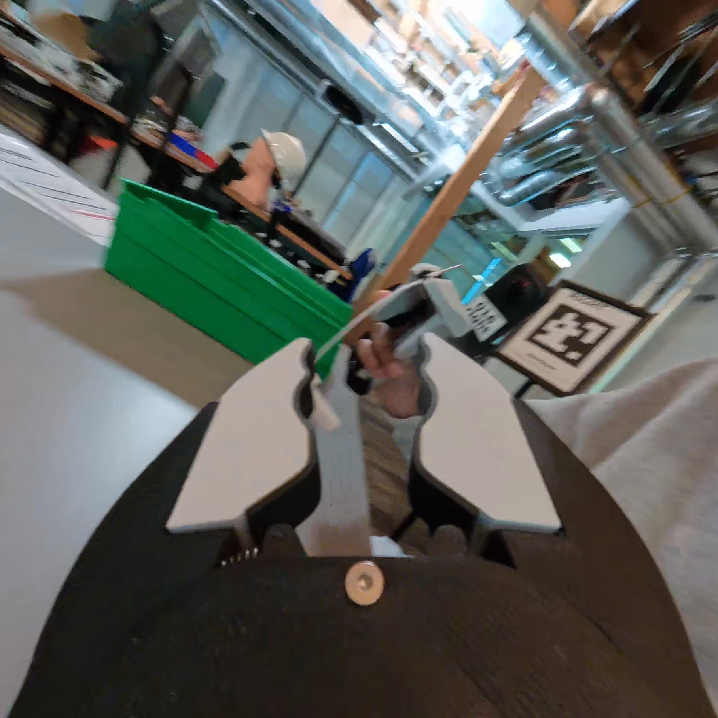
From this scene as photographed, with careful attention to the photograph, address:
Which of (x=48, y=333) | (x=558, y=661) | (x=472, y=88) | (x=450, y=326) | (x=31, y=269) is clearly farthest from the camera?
(x=472, y=88)

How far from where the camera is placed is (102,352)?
27.1 cm

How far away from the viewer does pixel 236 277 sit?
370mm

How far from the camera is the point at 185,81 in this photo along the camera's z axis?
1199 millimetres

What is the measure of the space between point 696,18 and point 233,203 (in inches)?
129.12

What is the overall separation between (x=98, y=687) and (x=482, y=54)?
3.454 metres

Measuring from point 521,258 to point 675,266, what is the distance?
1.554m

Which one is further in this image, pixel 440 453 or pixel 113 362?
pixel 113 362

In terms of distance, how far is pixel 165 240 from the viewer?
0.363m

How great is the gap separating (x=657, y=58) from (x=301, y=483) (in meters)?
3.989

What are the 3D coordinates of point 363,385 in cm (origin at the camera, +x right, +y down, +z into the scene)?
(0.5, 2.5, 31.0)

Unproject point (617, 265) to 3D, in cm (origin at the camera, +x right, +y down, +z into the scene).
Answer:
(229.3, -82.6, 280.4)

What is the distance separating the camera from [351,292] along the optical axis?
6.850 ft

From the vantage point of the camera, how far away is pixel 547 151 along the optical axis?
2.582 m

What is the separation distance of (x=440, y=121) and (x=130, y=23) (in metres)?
4.098

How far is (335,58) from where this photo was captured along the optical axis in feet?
14.284

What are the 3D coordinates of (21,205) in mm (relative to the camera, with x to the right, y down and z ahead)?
(-392, -178, 396)

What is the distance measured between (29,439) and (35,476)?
0.085 ft

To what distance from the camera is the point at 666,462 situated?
26.7cm

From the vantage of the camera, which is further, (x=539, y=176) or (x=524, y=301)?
(x=539, y=176)

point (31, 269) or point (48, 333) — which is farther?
point (31, 269)

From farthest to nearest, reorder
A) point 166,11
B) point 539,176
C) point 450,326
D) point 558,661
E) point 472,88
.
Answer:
1. point 539,176
2. point 472,88
3. point 166,11
4. point 450,326
5. point 558,661

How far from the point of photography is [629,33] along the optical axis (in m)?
2.351
